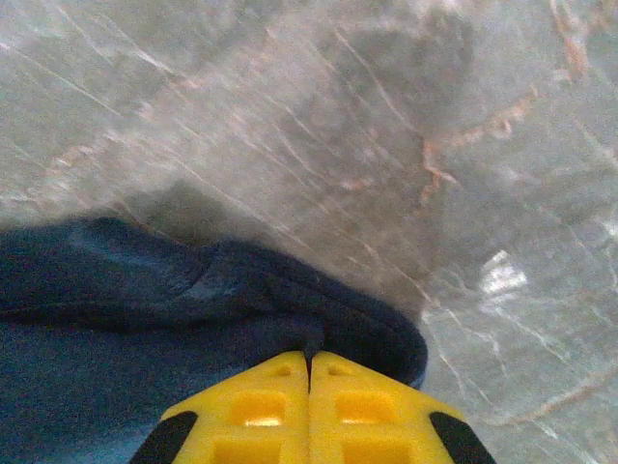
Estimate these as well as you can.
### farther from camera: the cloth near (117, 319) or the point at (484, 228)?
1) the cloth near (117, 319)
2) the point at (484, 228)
1

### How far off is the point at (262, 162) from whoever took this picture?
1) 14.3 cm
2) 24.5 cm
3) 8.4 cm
3

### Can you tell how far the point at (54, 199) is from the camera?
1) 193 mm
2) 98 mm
2

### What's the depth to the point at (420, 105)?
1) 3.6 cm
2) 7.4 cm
2

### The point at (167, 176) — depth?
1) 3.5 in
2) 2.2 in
1

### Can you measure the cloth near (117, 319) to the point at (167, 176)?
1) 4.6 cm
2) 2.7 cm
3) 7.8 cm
1

